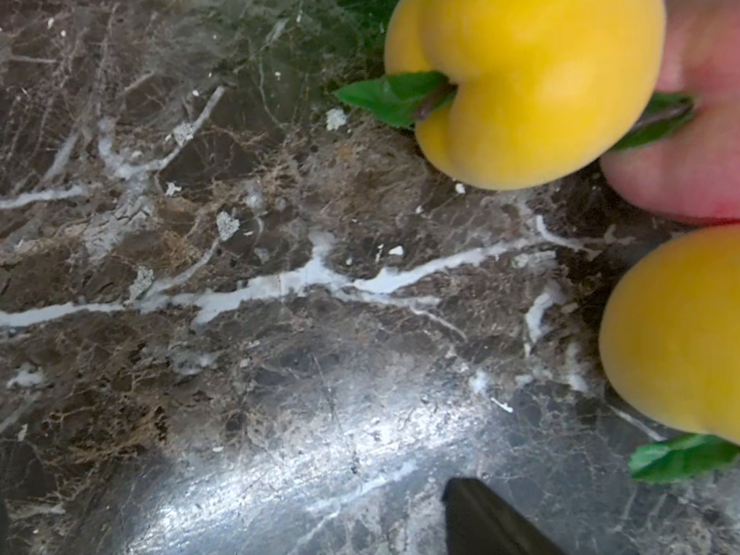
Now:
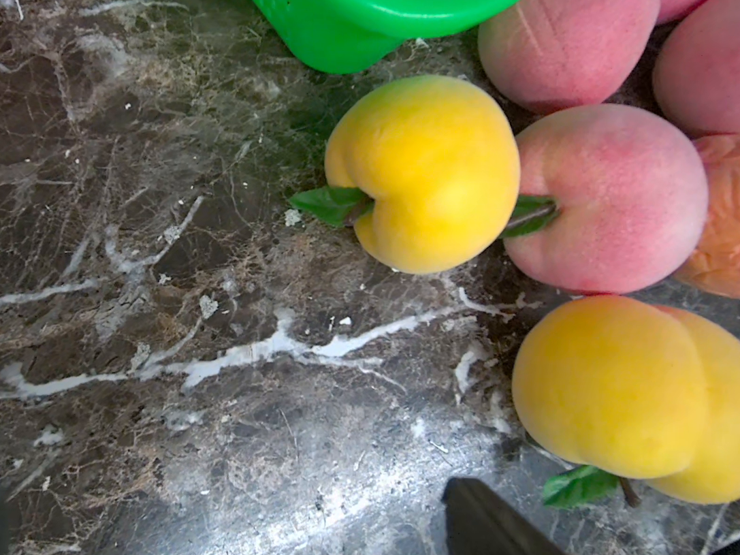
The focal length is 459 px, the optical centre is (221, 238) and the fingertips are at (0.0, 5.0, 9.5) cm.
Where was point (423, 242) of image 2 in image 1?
[530, 138]
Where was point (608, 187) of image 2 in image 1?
out of view
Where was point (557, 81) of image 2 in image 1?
out of view
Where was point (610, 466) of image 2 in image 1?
out of view
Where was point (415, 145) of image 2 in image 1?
out of view
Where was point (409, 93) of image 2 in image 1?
out of view
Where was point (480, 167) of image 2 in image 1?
[623, 31]
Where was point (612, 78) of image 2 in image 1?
out of view
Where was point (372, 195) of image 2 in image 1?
[456, 79]
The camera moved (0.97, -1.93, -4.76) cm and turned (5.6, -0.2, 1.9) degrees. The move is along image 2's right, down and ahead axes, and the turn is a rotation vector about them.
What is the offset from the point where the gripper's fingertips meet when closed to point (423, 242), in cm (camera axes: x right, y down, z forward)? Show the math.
Match in image 1: (530, 138)
Lens distortion: small
With the camera's turn undone = (530, 138) rotated by (-5.6, 0.2, -1.9) degrees = (524, 174)
Parallax in x = 524 − 423 = 101 px
Pixels from centre = 524 − 221 = 303 px
Depth = (focal length × move right − pixels from centre × move ahead) ÷ parallax = (459 × 0.97 − 303 × (-4.76)) ÷ 101 = (445.23 − (-1442.28)) ÷ 101 = 1887.51 ÷ 101 = 18.7 cm
Right of the camera = (x − centre x) × depth ÷ focal length = (423 − 221) × 18.7 ÷ 459 = 8.2 cm
Down from the camera = (y − centre y) × depth ÷ focal length = (242 − 238) × 18.7 ÷ 459 = 0.2 cm
Offset = (right, down, depth) − fingertips = (8.2, 0.2, 18.7) − (0.0, 5.0, 9.5) = (8.2, -4.8, 9.2) cm
Between the fingers? no
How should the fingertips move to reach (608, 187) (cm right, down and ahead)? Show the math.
Match in image 1: out of view, so can't triangulate
Estimated depth ≈ 18.8 cm
Right of the camera ≈ 15.9 cm
Down from the camera ≈ -1.9 cm
Offset = (right, down, depth) − fingertips = (15.9, -1.9, 18.8) − (0.0, 5.0, 9.5) = (15.9, -6.9, 9.3) cm
Between the fingers? no
